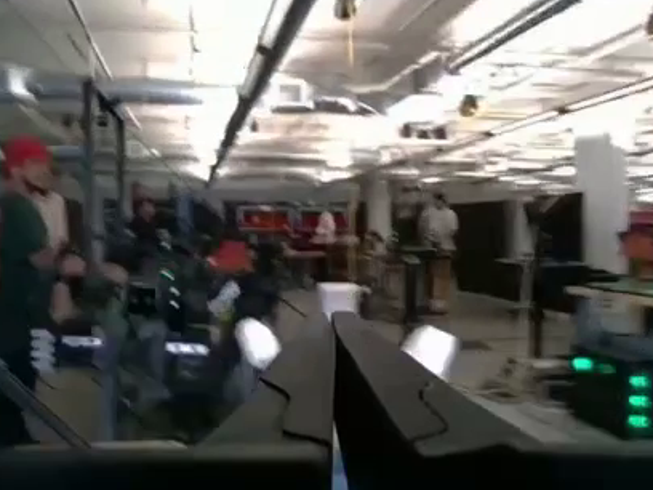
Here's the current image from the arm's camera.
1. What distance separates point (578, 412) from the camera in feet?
13 feet.
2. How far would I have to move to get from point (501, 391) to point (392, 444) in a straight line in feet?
15 feet.
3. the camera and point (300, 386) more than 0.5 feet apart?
No.
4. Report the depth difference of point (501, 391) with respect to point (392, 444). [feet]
14 feet.
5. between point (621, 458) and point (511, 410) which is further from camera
Point (511, 410).
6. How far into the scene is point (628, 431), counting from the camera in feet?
12 feet.
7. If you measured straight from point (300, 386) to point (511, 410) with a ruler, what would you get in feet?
14 feet.
